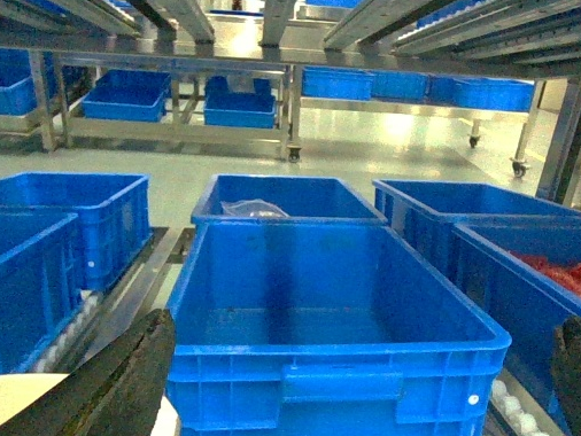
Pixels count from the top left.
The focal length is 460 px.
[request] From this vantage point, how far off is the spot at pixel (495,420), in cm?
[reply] 54
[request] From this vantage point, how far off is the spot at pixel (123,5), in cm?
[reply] 76
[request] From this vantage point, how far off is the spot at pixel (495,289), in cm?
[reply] 69
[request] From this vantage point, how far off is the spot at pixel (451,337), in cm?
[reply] 51
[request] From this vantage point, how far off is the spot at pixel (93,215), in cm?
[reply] 84
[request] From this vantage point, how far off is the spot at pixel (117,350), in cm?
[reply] 8
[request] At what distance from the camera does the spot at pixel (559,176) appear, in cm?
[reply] 98
